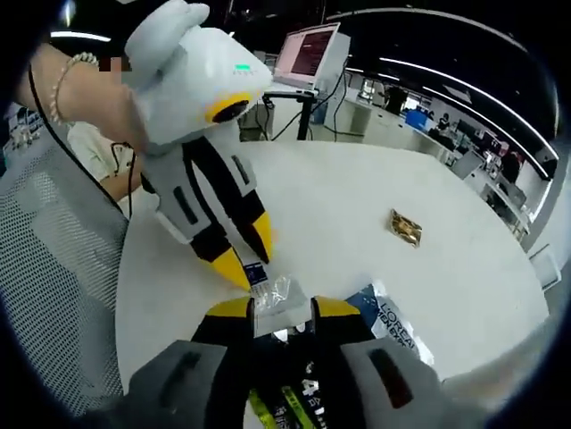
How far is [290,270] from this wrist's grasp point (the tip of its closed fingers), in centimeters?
5.4

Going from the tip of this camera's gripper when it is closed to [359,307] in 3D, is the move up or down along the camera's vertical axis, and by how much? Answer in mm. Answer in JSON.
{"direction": "down", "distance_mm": 31}

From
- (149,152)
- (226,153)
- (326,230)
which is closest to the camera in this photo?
(149,152)

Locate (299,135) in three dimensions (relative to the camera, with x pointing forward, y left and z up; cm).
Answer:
(71.9, -6.6, 32.3)

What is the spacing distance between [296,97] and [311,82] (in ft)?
0.21

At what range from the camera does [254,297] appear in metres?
0.15

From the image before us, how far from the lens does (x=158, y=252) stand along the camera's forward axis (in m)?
0.17

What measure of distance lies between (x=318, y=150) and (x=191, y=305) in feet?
1.39

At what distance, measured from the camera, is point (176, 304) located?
0.14m

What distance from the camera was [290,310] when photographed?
0.15m

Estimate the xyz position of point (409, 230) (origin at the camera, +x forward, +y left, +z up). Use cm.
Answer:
(25.1, -20.0, -2.4)

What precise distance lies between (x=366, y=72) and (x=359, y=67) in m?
0.23

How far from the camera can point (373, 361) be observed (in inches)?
1.71

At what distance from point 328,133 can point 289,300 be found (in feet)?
11.37

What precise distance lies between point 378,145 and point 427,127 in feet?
2.77

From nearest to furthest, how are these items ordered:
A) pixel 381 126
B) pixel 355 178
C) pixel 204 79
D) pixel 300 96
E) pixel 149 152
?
pixel 204 79 → pixel 149 152 → pixel 355 178 → pixel 300 96 → pixel 381 126

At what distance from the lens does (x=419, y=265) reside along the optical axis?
19.8cm

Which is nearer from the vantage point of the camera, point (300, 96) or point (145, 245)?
point (145, 245)

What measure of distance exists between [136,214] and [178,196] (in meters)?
0.17

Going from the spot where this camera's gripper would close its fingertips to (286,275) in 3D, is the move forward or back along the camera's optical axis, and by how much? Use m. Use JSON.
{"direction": "forward", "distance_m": 0.049}

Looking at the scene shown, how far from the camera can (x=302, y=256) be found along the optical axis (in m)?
0.20

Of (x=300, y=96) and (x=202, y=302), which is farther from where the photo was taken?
(x=300, y=96)

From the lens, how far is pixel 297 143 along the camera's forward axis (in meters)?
0.46

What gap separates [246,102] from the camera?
0.09 meters

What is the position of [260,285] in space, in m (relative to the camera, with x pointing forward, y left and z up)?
(0.165, 0.020, -0.065)

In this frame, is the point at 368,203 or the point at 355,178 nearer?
the point at 368,203

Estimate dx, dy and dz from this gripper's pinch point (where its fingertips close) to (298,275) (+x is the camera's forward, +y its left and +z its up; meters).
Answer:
(0.050, -0.004, -0.004)
